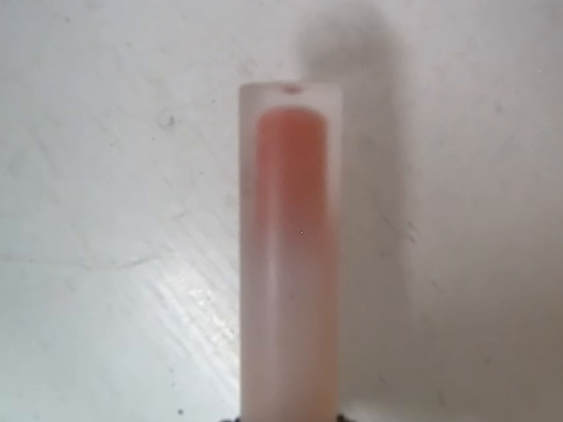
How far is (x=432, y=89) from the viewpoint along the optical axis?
0.089 m

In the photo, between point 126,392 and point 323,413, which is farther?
point 126,392

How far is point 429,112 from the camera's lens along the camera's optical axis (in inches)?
3.56

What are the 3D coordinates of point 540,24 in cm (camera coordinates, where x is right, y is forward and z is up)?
(5.0, 8.5, 3.4)

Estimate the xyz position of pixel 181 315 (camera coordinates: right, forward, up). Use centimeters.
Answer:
(-2.4, 10.9, -2.3)

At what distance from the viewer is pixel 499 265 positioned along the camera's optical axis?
9.4cm

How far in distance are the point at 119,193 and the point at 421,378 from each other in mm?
80

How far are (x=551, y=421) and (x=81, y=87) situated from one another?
0.413ft

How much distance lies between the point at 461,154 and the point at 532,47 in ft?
0.075

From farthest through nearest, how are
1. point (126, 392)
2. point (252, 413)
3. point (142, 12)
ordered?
point (126, 392) → point (142, 12) → point (252, 413)

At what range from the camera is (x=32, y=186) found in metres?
0.109

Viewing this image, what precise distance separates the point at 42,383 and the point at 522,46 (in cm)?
13.6

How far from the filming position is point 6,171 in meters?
0.109

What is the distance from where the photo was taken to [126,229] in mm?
107

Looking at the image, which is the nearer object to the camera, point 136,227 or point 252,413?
point 252,413

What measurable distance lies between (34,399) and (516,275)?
0.405ft

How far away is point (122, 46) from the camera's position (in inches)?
3.86

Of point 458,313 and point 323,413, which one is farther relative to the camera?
point 458,313

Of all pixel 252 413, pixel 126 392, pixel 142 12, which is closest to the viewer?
pixel 252 413

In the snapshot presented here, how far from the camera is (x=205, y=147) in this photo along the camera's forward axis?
3.92 inches

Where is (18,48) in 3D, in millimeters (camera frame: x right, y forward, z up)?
(-61, 102, 36)

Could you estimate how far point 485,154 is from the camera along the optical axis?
0.297ft

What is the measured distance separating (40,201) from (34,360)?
0.133 feet
